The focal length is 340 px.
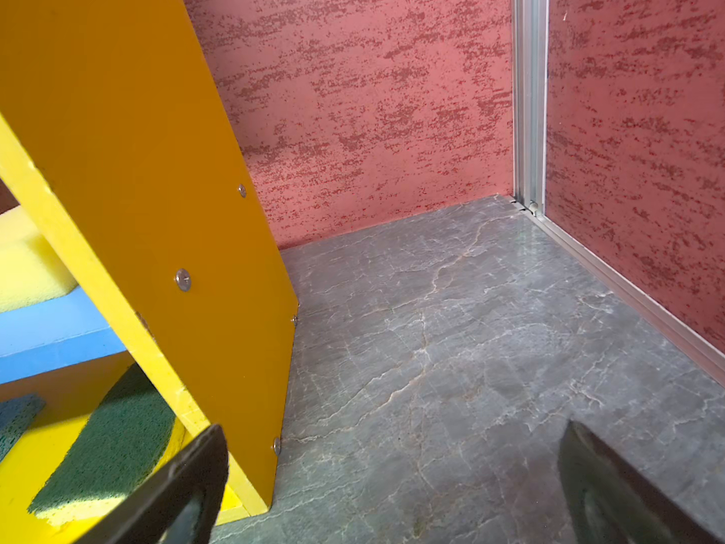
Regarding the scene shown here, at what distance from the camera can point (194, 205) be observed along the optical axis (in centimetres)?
20.5

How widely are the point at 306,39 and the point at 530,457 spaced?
45.1 centimetres

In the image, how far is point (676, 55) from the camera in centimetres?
23.7

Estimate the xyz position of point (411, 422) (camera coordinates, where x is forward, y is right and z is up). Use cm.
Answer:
(23.6, 3.5, -9.6)

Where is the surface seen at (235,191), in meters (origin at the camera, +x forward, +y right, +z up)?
(0.274, -0.100, 0.060)

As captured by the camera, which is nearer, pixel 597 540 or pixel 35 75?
pixel 597 540

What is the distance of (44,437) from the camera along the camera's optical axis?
304 millimetres

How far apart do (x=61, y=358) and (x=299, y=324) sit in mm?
218

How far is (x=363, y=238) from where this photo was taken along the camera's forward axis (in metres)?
0.476

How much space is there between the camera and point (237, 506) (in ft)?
0.697

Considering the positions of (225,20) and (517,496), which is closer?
(517,496)

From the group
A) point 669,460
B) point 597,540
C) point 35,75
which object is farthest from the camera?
point 669,460

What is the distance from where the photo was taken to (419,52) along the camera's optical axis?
0.417m

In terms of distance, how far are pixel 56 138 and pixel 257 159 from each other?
36.1 cm

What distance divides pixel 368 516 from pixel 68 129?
22.0 cm

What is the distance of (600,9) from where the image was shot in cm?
29.8

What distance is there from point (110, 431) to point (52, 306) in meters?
0.120

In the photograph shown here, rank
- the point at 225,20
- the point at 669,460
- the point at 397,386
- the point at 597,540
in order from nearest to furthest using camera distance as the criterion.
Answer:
1. the point at 597,540
2. the point at 669,460
3. the point at 397,386
4. the point at 225,20

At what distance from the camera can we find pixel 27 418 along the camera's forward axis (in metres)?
0.320

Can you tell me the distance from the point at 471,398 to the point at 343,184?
1.125 ft

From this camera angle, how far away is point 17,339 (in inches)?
6.06

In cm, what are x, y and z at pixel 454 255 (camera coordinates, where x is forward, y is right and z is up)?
(38.6, 10.8, 1.9)

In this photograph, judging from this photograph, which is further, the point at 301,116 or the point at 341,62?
the point at 301,116
